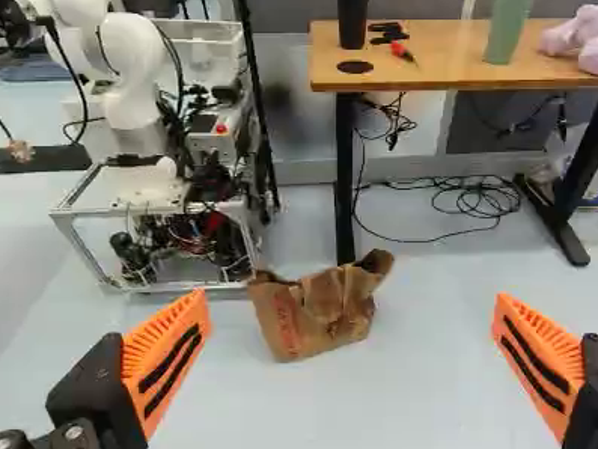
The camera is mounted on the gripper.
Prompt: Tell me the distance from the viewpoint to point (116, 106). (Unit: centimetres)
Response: Roughly 89 centimetres from the viewpoint.

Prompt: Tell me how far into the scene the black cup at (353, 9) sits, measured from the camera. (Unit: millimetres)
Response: About 922 millimetres.

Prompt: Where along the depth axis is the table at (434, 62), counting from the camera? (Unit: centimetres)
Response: Roughly 90 centimetres.

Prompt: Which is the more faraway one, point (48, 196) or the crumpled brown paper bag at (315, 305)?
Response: Probably point (48, 196).

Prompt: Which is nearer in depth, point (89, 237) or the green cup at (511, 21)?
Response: The nearer one is the green cup at (511, 21).

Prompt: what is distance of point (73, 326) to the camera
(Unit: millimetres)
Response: Estimated at 1275 millimetres.

